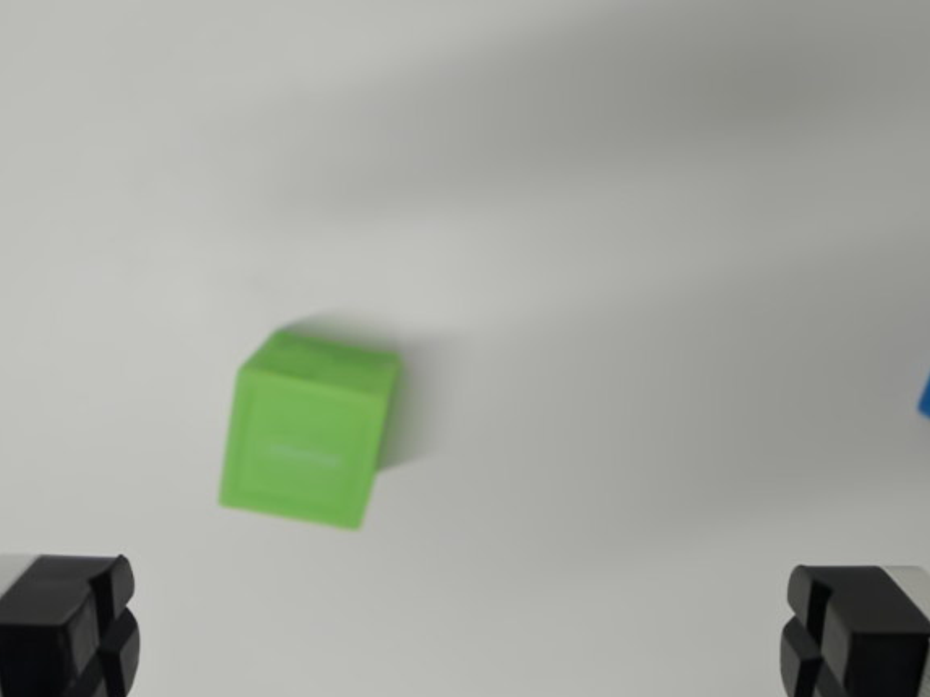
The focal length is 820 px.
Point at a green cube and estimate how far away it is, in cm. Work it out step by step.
Pixel: (311, 396)
Opposite edges: (233, 413), (379, 444)
Size in pixels = √((379 - 233)² + (444 - 413)²) = 149 px
Physical size ≈ 5.1 cm
Depth = focal length · physical size / size in pixels = 820 · 5.1 / 149 = 28.1 cm
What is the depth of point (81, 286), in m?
0.334
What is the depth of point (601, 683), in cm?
38.5
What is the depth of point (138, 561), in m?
0.369
